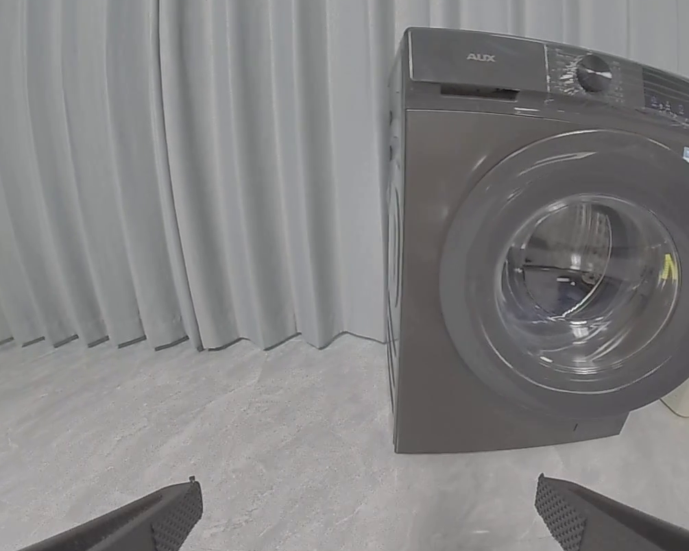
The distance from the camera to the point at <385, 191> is 103 cm.
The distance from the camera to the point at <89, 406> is 94 cm.
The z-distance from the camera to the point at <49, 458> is 73 cm.
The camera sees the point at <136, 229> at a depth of 108 cm.
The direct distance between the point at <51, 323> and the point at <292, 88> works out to 134 cm.
